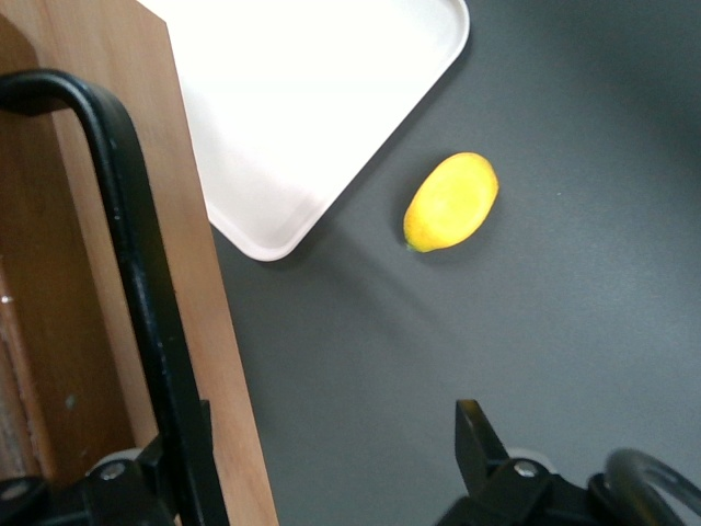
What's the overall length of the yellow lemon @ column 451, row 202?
I'd say 8.8cm.
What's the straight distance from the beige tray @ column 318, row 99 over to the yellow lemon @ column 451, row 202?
Straight line: 14.6cm.
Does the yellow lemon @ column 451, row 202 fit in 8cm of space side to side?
Yes
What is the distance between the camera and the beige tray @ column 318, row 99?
Its depth is about 35.8cm.
